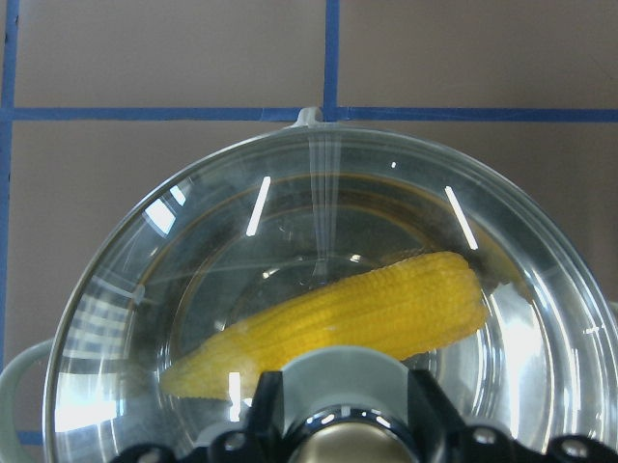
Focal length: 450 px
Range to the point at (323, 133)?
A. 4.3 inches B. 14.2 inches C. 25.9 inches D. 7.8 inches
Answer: D. 7.8 inches
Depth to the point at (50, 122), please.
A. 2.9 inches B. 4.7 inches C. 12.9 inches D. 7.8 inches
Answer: C. 12.9 inches
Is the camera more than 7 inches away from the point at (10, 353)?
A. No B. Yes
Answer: B. Yes
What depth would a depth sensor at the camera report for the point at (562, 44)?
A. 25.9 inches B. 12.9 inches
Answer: B. 12.9 inches
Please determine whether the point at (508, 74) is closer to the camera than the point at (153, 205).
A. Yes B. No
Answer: B. No
